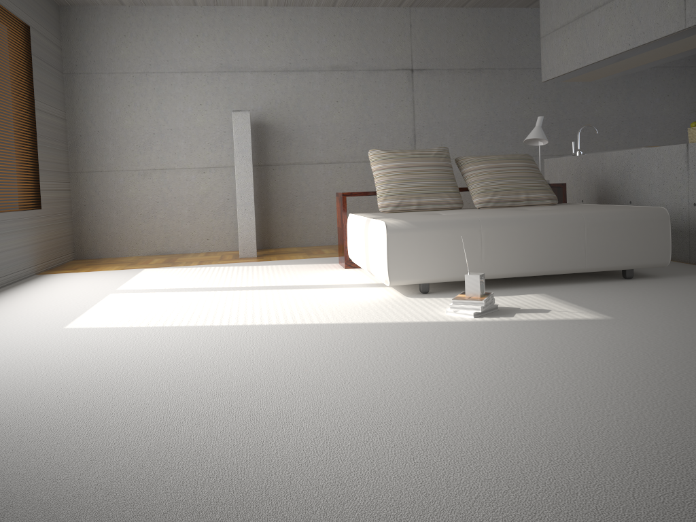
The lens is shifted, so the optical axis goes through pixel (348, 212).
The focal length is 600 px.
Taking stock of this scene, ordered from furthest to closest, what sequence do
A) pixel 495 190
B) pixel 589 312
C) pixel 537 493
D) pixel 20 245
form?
pixel 20 245 > pixel 495 190 > pixel 589 312 > pixel 537 493

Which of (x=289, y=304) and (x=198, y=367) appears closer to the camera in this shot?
(x=198, y=367)

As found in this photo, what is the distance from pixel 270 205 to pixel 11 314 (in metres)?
4.08

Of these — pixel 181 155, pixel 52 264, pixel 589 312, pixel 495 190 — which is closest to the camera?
pixel 589 312

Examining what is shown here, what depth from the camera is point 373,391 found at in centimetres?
225

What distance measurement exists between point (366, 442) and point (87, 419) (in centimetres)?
100

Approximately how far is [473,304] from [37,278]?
449 cm

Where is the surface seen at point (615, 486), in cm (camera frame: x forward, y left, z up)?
(148, -66, -68)

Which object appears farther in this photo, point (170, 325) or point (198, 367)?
point (170, 325)

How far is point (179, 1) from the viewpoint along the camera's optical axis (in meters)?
7.41

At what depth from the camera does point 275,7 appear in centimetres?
779

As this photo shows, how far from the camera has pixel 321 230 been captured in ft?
26.2

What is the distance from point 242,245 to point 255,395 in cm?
474

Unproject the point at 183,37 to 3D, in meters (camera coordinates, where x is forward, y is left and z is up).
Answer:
(7.62, 2.08, 2.22)

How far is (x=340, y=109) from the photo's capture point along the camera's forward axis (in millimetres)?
7977

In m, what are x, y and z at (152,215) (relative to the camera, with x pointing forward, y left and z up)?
(7.64, 2.49, -0.04)

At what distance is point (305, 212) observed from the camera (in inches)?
313

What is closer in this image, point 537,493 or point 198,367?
point 537,493

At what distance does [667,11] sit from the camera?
204 inches

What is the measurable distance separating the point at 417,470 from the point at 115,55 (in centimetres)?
716

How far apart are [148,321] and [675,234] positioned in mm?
4385

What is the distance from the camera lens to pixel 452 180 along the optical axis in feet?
18.2

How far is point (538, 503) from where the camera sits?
1.42 metres
